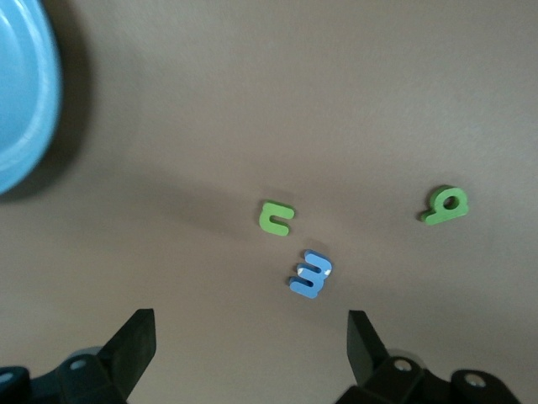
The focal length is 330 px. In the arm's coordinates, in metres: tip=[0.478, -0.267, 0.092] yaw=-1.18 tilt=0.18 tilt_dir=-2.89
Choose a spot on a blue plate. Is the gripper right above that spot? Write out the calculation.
Blue plate: pixel (30, 83)
Where the gripper would land: (262, 249)
Gap right in the image ~ -0.157 m
Gap up in the image ~ 0.128 m
Image right, in the arm's axes = (cos(yaw), sin(yaw)) = (cos(-1.18), sin(-1.18)) = (0.381, -0.925)
Image up, in the arm's axes = (-sin(yaw), cos(yaw)) = (0.925, 0.381)
Move = gap right * image right + gap up * image up = -0.157 * (0.381, -0.925) + 0.128 * (0.925, 0.381) = (0.059, 0.194) m
New position = tip + move = (0.478, -0.267) + (0.059, 0.194) = (0.537, -0.073) m
Length of the move = sqrt(0.059**2 + 0.194**2) = 0.203 m
Lined up (within 0.02 m)? 0.203 >= 0.02, so no
